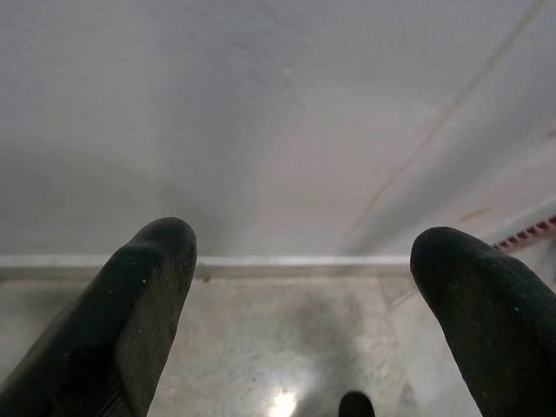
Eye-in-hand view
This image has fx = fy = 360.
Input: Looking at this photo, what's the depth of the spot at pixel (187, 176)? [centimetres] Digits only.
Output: 37.8
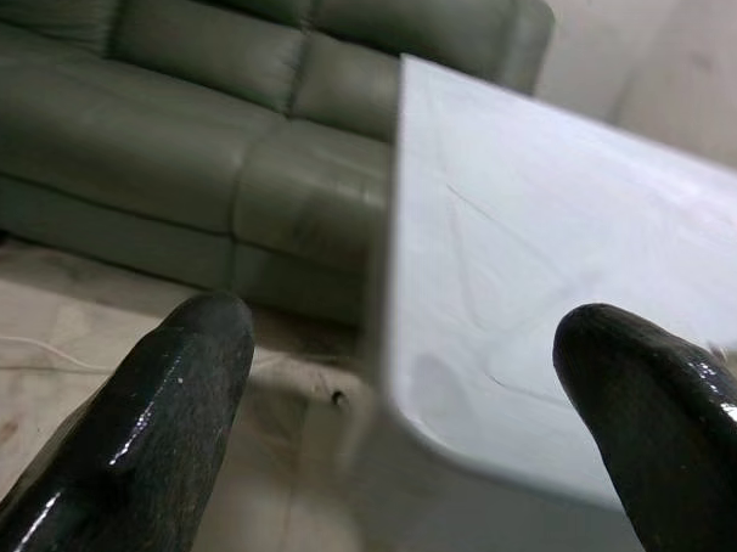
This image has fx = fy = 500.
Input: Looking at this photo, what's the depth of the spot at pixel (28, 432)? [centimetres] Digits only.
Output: 86.0
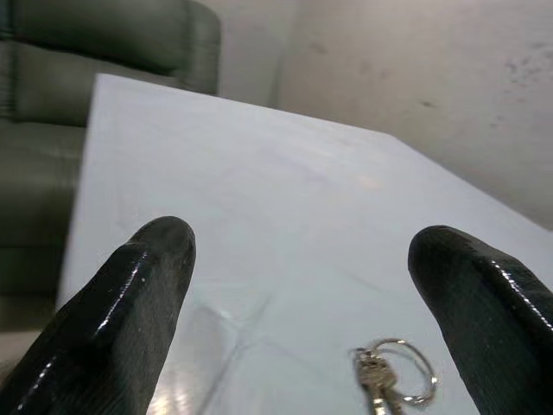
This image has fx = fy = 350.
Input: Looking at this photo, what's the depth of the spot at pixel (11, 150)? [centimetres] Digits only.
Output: 89.1
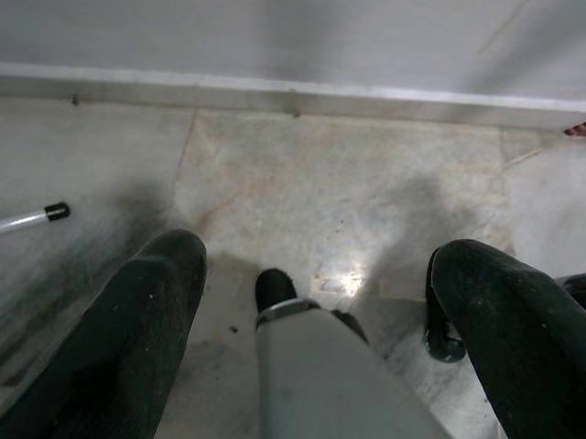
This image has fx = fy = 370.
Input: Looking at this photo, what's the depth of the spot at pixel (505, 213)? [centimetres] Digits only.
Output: 68.8
